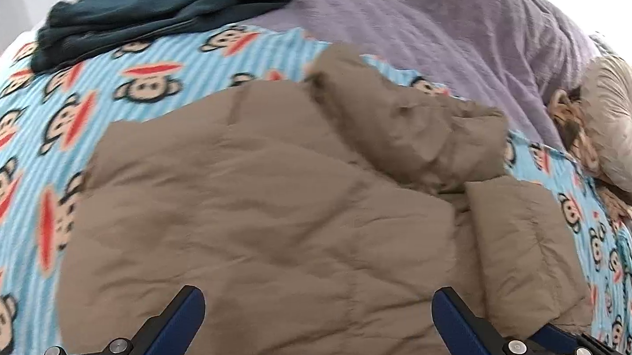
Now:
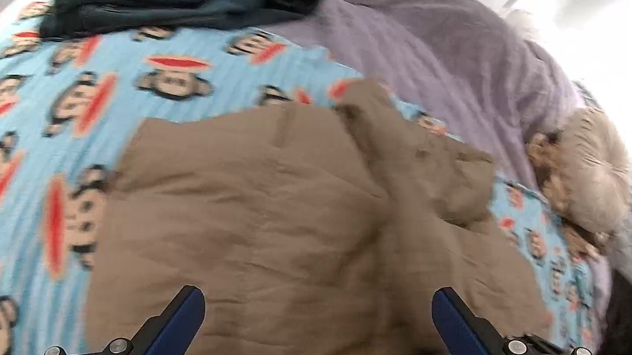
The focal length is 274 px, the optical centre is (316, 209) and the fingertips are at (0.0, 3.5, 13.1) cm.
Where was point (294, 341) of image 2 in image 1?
[241, 327]
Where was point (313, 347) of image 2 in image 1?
[265, 334]
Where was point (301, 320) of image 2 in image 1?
[247, 303]
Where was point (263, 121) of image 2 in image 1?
[218, 103]
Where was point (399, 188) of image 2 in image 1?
[379, 151]
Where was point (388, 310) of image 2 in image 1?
[363, 291]
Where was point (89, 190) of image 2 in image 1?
[73, 195]
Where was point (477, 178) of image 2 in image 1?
[484, 134]
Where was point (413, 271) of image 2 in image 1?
[392, 243]
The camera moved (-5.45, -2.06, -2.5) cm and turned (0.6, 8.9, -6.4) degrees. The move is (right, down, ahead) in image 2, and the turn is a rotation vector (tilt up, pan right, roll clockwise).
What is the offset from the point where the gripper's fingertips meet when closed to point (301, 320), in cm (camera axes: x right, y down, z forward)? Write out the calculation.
Same point in image 1: (247, 303)
Lens distortion: small
With the camera's turn undone = (247, 303) rotated by (-0.6, -8.9, 6.4) degrees = (188, 300)
Disparity in x = 188 - 301 = -113 px
Pixels from centre = 188 - 316 = -128 px
Depth = (focal length × move right - pixels from centre × move ahead) / disparity = (274 × (-5.45) - (-128) × (-2.5)) / (-113) = (-1493.3 - 320) / (-113) = -1813.3 / (-113) = 16.0 cm
Right of the camera ≈ -0.9 cm
Down from the camera ≈ 6.9 cm
Offset = (right, down, depth) - fingertips = (-0.9, 6.9, 16.0) - (0.0, 3.5, 13.1) = (-0.9, 3.4, 2.9) cm
Between the fingers? no
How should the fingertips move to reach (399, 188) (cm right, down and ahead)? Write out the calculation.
Same point in image 1: (379, 151)
Lens distortion: small
With the camera's turn undone = (379, 151) rotated by (-0.6, -8.9, 6.4) degrees = (341, 160)
Disparity in x = 341 - 399 = -58 px
Pixels from centre = 341 - 316 = 25 px
Depth = (focal length × move right - pixels from centre × move ahead) / disparity = (274 × (-5.45) - 25 × (-2.5)) / (-58) = (-1493.3 - (-62.5)) / (-58) = -1430.8 / (-58) = 24.7 cm
Right of the camera ≈ 7.8 cm
Down from the camera ≈ -2.0 cm
Offset = (right, down, depth) - fingertips = (7.8, -2.0, 24.7) - (0.0, 3.5, 13.1) = (7.8, -5.5, 11.6) cm
Between the fingers? no
